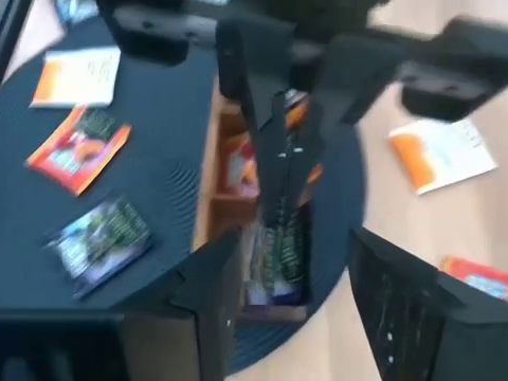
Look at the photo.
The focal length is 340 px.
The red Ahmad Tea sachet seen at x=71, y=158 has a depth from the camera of 315 millimeters.
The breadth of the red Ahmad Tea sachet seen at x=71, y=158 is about 76 millimeters.
